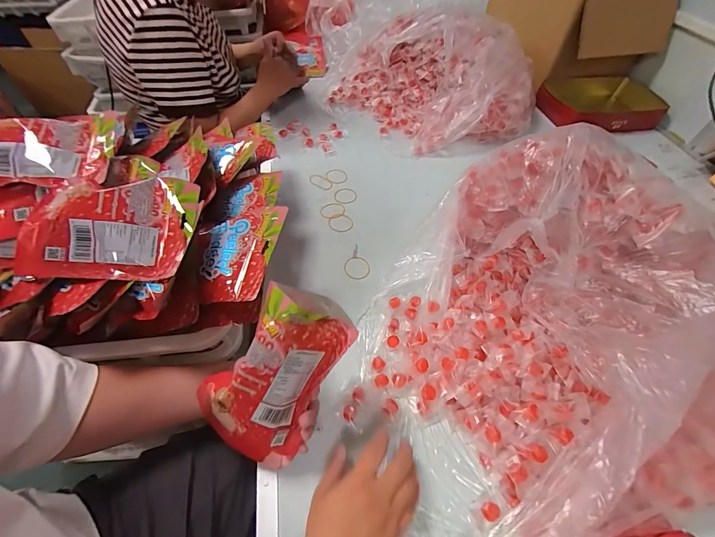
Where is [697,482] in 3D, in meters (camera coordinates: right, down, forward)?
(0.397, 0.249, 0.380)

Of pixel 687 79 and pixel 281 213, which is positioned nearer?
pixel 281 213

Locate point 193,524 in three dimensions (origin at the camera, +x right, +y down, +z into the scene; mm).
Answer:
(-196, 305, 389)

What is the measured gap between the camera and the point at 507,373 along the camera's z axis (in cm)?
43.0

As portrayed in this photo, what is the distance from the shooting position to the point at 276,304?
0.335 m

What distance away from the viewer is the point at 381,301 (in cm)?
55.6

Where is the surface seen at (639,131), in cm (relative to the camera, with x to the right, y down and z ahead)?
(80.3, -38.9, 92.6)

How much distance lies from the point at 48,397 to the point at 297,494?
0.290m

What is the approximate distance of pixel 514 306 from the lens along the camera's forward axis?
0.497 meters

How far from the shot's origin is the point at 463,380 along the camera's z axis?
0.446 m

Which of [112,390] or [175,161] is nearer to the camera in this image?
[112,390]

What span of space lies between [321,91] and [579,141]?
0.775 metres

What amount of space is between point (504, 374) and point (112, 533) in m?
0.493

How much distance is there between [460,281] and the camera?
555mm

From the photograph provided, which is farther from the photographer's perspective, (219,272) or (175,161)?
(175,161)

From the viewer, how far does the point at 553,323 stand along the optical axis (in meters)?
0.468

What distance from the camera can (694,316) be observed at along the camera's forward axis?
0.406 m

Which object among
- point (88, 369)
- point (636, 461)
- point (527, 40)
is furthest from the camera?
point (527, 40)

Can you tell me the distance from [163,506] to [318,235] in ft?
1.541

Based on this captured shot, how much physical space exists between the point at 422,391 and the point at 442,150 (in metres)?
0.640

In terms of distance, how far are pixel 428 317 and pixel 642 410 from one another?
10.66 inches

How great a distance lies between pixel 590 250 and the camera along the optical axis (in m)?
0.517

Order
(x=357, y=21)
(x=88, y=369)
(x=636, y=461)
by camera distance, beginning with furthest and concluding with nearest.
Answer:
(x=357, y=21), (x=88, y=369), (x=636, y=461)
